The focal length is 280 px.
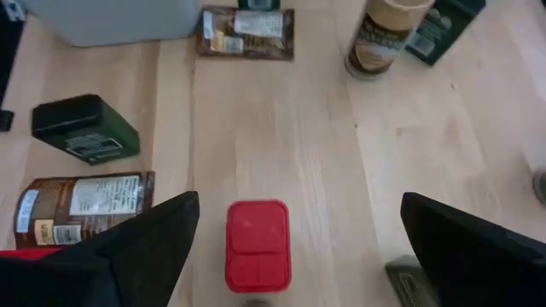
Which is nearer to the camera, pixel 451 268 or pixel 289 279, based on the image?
pixel 451 268

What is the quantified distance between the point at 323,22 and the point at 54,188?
14.79 inches

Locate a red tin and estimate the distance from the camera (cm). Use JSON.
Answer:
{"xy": [257, 246], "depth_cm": 19.9}

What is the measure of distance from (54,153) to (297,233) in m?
0.28

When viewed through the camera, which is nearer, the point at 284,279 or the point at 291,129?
the point at 284,279

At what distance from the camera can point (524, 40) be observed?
1.200ft

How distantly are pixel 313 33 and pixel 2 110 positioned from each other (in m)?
0.39

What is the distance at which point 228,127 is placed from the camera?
0.32 metres

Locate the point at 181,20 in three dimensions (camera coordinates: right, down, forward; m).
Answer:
(-0.115, -0.165, 0.336)

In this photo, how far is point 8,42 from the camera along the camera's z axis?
0.36 metres

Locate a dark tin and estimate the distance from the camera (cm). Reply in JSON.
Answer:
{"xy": [86, 128], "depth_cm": 24.1}

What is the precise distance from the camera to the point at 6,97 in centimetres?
33.1

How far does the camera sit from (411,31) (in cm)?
26.9

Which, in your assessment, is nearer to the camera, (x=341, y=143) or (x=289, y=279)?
(x=289, y=279)

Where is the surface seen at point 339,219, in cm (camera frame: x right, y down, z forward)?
(6.6, 6.7, 28.6)

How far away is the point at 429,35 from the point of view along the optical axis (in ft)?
1.06

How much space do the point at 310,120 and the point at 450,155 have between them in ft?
0.53

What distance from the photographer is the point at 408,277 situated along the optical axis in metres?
0.23

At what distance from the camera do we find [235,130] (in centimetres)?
31.9
